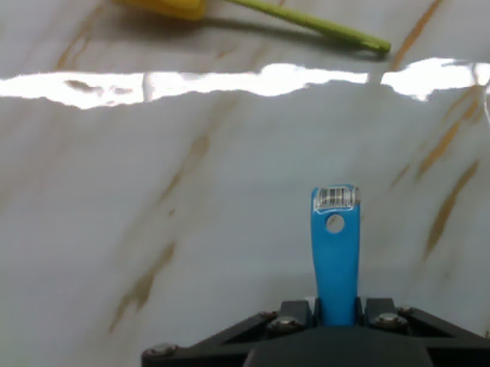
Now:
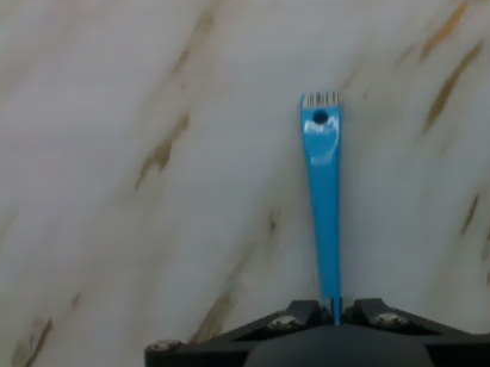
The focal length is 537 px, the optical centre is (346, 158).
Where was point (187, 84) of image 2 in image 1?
[175, 209]
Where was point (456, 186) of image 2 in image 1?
[463, 314]
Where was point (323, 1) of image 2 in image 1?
[317, 126]
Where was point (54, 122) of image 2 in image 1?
[28, 253]
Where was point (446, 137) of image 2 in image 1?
[449, 260]
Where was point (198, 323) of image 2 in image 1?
out of view
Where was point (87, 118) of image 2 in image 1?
[64, 249]
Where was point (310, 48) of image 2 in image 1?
[304, 171]
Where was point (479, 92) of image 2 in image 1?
[479, 212]
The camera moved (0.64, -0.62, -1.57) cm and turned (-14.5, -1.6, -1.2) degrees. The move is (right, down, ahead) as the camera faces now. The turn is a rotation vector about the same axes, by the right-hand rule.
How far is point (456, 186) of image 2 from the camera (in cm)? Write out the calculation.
Same point in image 1: (463, 314)
Lens distortion: small
With the camera's turn undone = (463, 314) rotated by (14.5, 1.6, 1.2) degrees = (472, 177)
Parallax in x = 472 - 456 = 16 px
Pixels from centre = 472 - 346 = 126 px
Depth = (focal length × move right - pixels from centre × move ahead) / parallax = (537 × 0.64 - 126 × (-1.57)) / 16 = (343.68 - (-197.82)) / 16 = 541.5 / 16 = 33.8 cm
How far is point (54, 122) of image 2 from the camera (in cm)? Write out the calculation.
Same point in image 1: (28, 253)
Lens distortion: small
With the camera's turn undone = (28, 253) rotated by (14.5, 1.6, 1.2) degrees = (51, 109)
Parallax in y = 109 - 122 = -13 px
Pixels from centre = 109 - 158 = -49 px
Depth = (focal length × move down - pixels from centre × move ahead) / parallax = (537 × (-0.62) - (-49) × (-1.57)) / (-13) = (-332.94 - 76.93) / (-13) = -409.87 / (-13) = 31.5 cm
